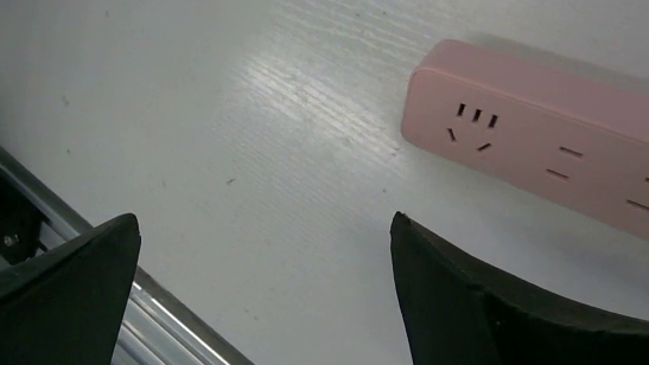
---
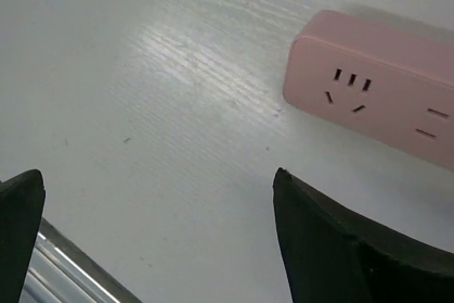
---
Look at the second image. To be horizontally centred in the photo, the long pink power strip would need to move left.
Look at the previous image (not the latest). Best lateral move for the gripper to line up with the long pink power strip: right.
